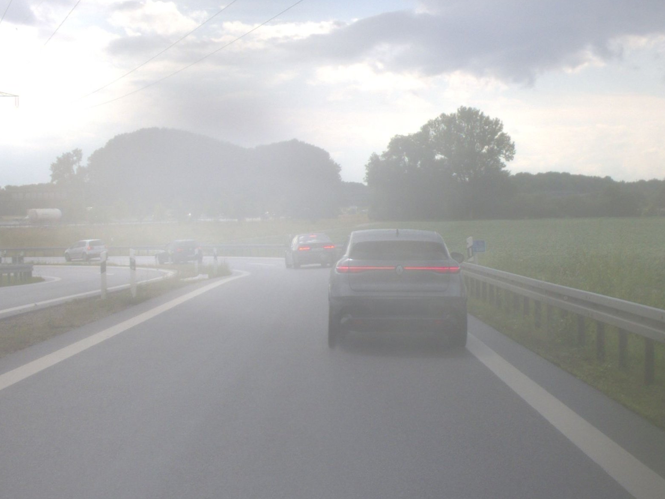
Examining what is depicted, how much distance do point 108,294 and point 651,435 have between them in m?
22.8

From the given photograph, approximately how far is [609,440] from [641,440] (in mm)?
270

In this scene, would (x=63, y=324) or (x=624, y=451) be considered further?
(x=63, y=324)

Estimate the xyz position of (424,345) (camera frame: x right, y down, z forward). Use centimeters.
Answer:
(109, 112, 1729)

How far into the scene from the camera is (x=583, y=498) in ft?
27.1

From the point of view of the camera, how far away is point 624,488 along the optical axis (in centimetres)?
866

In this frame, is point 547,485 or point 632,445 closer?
point 547,485

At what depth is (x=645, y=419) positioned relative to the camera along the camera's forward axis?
1169cm

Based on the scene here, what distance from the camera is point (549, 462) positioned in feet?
31.2

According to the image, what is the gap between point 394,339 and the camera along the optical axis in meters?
17.3

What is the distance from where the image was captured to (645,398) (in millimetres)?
13405

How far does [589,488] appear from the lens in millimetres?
8455

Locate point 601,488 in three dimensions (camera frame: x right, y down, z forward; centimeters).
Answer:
(160, 141, 868)

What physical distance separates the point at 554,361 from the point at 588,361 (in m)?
0.41

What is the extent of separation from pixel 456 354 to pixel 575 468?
7972 millimetres

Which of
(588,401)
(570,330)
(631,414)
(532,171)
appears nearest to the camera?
(631,414)

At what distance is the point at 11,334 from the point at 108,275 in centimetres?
1118

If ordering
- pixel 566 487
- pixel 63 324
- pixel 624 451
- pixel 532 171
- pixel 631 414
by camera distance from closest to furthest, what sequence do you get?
1. pixel 566 487
2. pixel 624 451
3. pixel 631 414
4. pixel 63 324
5. pixel 532 171

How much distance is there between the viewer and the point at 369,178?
17358 millimetres

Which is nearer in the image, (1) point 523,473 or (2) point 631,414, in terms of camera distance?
(1) point 523,473

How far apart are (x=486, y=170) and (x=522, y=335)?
754 inches

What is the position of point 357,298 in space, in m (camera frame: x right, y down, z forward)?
(0.30, 0.57, 17.37)

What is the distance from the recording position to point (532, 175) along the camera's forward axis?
39.7 metres
